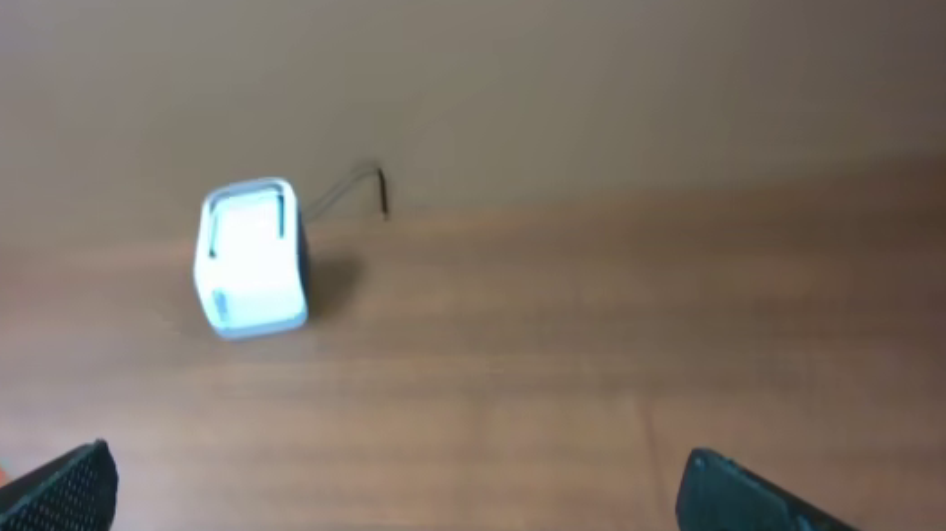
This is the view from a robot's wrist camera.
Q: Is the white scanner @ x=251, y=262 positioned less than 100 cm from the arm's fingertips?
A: yes
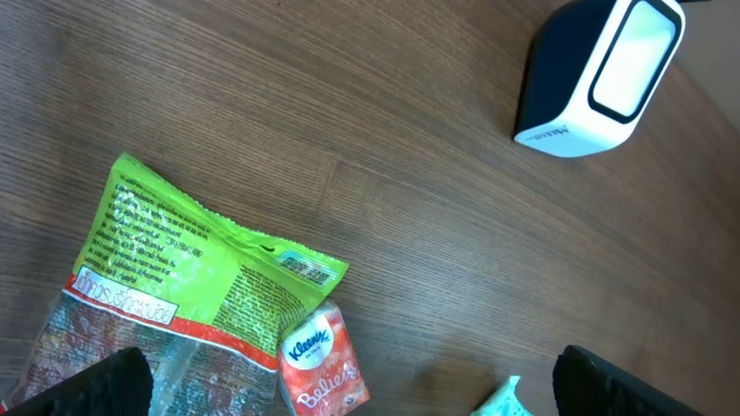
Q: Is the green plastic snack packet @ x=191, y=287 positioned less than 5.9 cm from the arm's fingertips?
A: no
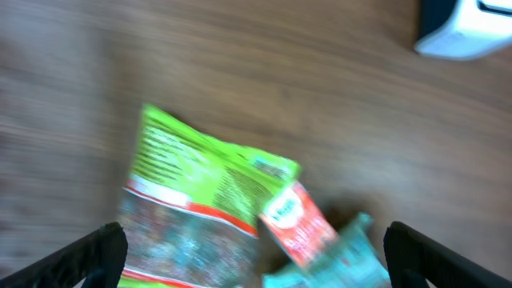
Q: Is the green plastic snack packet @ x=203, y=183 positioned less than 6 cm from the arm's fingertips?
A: no
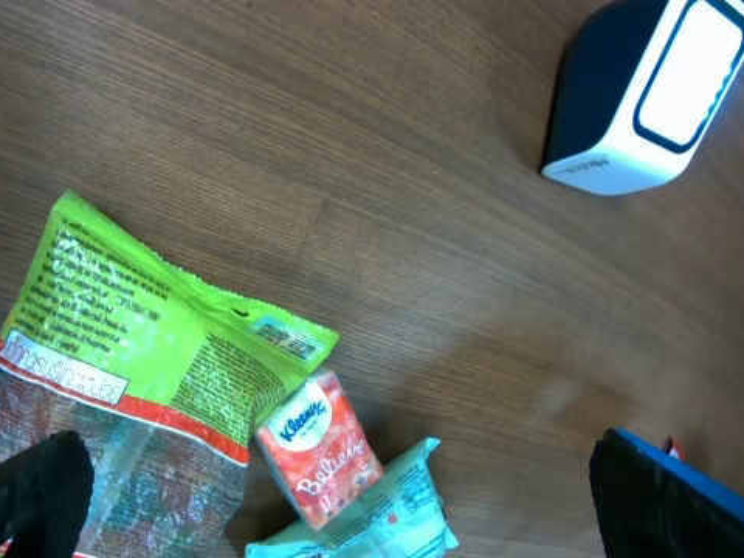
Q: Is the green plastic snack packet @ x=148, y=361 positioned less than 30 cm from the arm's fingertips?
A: yes
